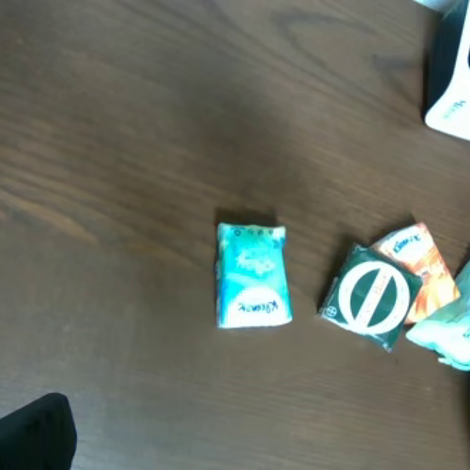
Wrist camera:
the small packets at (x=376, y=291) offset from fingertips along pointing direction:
239 millimetres.
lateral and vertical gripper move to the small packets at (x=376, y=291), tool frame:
Right: 63 millimetres, down: 109 millimetres.
